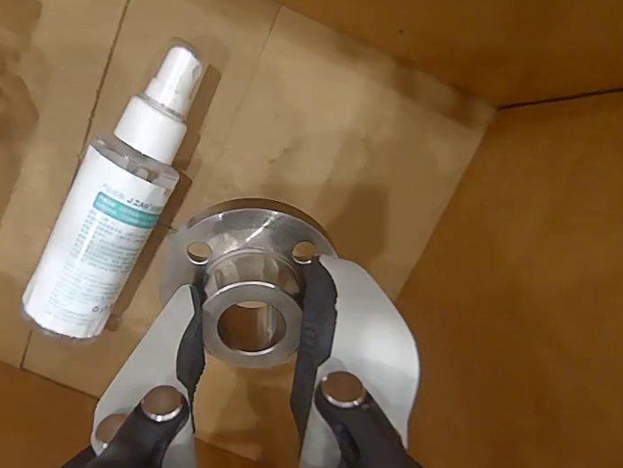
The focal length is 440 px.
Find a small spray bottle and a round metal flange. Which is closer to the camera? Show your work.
Small spray bottle: pixel (126, 177), depth ≈ 17.3 cm
Round metal flange: pixel (242, 251), depth ≈ 12.3 cm
Comparison: 12.3 < 17.3
Answer: round metal flange
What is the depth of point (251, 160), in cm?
21.0
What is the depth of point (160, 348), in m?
0.101
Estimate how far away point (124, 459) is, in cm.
7.6
